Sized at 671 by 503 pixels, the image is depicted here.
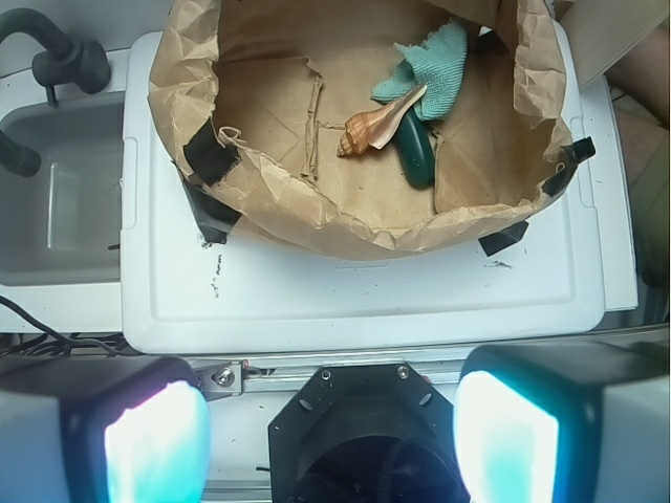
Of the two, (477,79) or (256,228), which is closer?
(256,228)

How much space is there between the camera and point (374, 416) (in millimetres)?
227

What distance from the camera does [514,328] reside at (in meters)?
0.279

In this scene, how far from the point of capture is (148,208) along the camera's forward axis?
300 millimetres

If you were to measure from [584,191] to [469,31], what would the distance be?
16.9 centimetres

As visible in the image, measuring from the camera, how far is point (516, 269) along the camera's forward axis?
0.931 ft

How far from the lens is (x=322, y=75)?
0.301 metres

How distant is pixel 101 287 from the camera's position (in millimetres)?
303

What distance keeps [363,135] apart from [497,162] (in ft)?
0.388

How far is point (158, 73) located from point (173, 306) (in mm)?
179

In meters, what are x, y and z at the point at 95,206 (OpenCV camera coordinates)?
(-0.238, -0.053, 0.358)

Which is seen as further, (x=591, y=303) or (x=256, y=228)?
(x=591, y=303)

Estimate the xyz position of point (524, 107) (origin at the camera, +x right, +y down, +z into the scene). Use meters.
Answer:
(0.128, -0.093, 0.206)

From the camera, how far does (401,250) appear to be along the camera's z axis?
0.545 feet

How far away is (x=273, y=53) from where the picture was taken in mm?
301

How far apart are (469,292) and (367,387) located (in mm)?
114

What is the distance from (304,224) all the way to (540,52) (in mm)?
178

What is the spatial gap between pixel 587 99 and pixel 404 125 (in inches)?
7.35

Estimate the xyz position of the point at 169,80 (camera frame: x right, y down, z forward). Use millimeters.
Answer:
(-90, -106, 201)

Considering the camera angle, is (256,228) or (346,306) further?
(346,306)

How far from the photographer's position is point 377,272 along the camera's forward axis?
288mm
